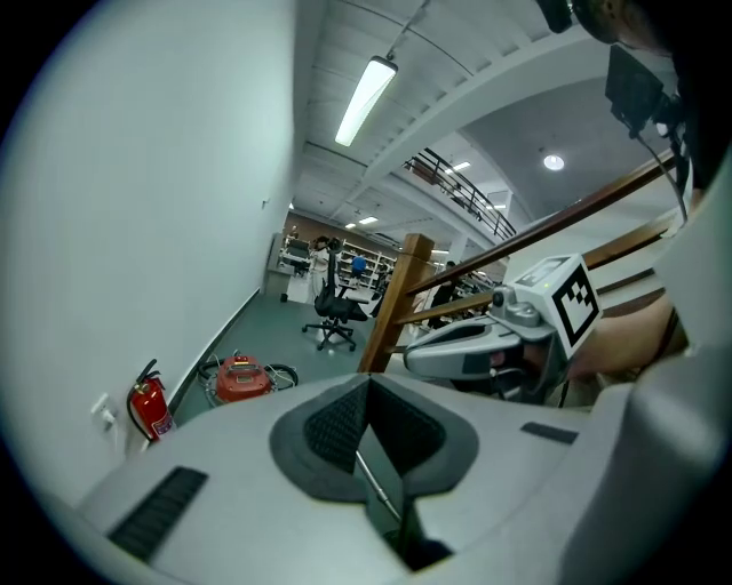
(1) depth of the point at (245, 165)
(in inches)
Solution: About 33.2 inches.
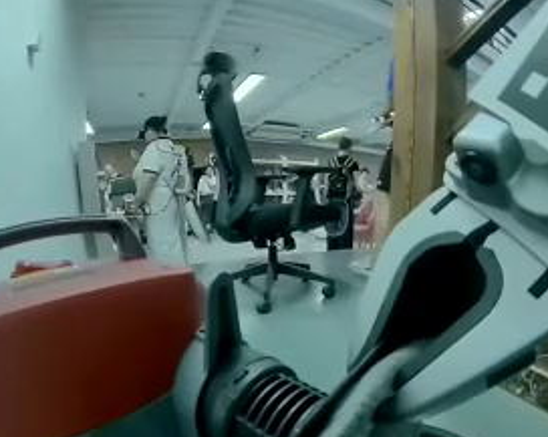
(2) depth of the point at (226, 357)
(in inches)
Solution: About 5.7 inches.
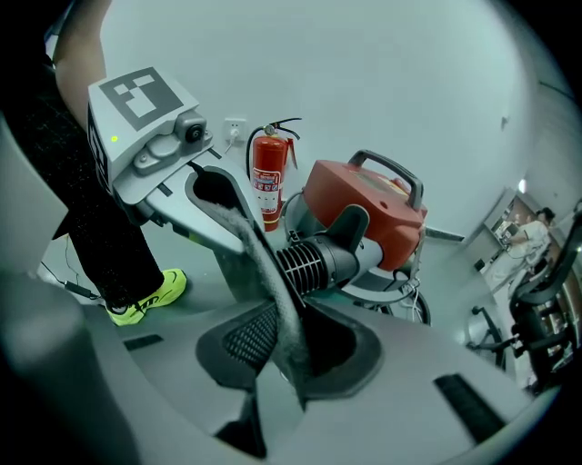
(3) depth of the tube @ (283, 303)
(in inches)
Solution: About 3.8 inches.
